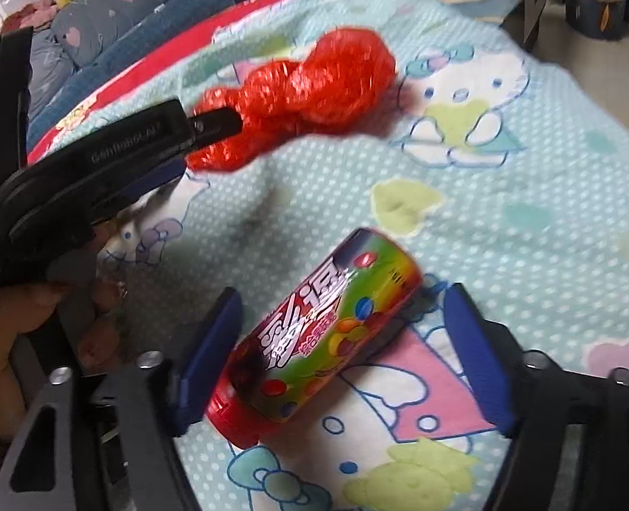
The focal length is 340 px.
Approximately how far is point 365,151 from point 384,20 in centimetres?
15.0

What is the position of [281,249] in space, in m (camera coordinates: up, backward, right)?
(0.003, -0.161, -0.016)

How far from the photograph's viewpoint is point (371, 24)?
0.23 m

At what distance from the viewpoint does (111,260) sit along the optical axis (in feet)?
0.68

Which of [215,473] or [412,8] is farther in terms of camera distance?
[412,8]

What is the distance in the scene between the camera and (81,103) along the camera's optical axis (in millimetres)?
538

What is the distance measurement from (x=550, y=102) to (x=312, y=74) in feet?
0.46

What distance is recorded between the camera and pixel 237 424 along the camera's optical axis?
102 mm

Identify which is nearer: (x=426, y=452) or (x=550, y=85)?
(x=426, y=452)

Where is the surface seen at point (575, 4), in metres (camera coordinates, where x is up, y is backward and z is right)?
(1.086, -0.823, 1.176)

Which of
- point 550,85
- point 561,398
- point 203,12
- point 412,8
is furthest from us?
point 203,12

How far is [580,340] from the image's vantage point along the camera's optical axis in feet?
0.31

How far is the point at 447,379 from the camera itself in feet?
0.35

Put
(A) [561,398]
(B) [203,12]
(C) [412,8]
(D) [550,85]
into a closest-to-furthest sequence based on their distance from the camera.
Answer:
(A) [561,398] < (D) [550,85] < (C) [412,8] < (B) [203,12]

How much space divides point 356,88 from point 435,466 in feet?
0.58

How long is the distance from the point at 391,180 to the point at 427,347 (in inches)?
3.17

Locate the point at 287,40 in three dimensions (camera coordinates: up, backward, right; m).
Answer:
(0.199, -0.267, -0.028)

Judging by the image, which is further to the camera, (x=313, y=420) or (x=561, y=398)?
(x=313, y=420)

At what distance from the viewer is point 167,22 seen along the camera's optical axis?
1403mm

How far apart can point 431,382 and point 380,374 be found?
0.02 meters

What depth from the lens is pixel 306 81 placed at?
166 mm

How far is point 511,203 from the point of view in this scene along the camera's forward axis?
0.423 feet
